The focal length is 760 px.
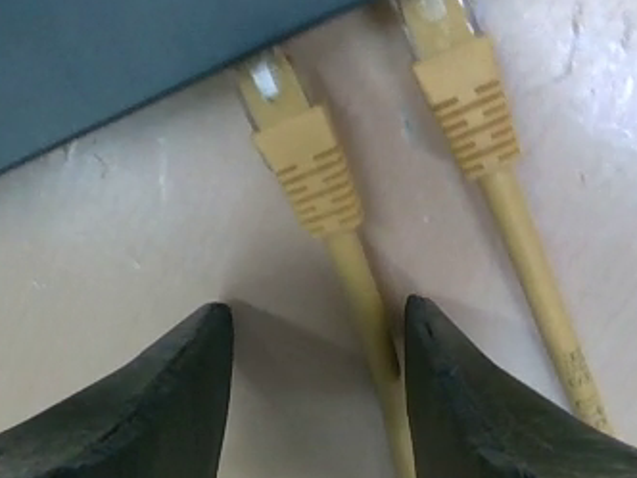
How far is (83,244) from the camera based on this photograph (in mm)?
152

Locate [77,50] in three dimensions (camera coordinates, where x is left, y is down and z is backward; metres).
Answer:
(0.037, -0.029, -0.116)

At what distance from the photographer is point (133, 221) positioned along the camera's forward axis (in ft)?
0.49

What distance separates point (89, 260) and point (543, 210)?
9.0 cm

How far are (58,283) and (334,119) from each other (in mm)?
65

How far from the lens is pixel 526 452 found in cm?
7.7

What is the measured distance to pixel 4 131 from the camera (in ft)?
0.40

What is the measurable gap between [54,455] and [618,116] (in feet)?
0.37

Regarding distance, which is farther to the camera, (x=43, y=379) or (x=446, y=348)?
(x=43, y=379)

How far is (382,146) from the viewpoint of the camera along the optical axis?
14.4cm

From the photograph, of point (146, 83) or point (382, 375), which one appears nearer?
point (146, 83)

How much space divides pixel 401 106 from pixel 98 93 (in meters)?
0.06

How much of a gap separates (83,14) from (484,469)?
3.44 inches

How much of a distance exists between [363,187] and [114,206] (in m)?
0.05

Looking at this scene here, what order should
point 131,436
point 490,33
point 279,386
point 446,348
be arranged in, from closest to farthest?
1. point 131,436
2. point 446,348
3. point 490,33
4. point 279,386

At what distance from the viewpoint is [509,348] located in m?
0.15

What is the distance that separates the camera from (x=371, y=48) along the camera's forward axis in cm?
13.9

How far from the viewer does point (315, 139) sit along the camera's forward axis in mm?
133

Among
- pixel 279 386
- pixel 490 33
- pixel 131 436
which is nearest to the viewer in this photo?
pixel 131 436

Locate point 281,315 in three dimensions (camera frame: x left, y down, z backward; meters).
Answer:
(0.007, 0.015, -0.155)

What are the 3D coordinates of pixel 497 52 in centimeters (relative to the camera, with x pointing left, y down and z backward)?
(-3.3, -3.4, -13.8)

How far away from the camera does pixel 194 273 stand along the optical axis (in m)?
0.15
